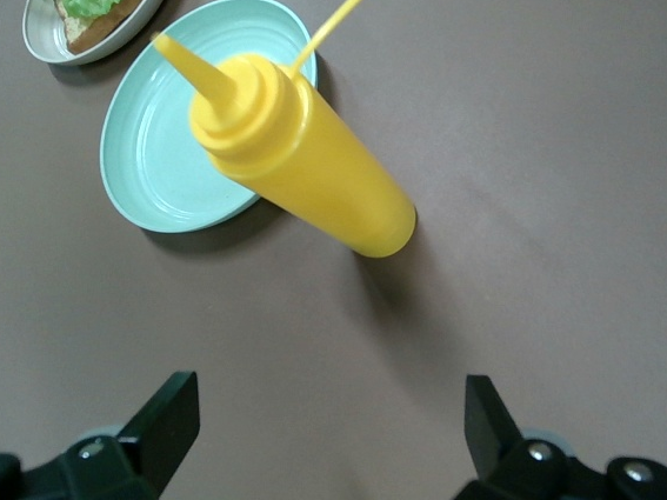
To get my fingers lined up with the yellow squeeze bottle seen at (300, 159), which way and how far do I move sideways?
Left: 1.3 cm.
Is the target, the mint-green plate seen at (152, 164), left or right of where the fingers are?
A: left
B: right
A
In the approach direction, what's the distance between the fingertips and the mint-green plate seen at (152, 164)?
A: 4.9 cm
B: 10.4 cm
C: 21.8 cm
C
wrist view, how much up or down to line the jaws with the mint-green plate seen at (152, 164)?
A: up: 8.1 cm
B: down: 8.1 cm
A
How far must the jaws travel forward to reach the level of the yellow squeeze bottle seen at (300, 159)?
0.9 cm.
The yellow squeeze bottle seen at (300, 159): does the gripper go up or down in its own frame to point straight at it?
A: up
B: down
A
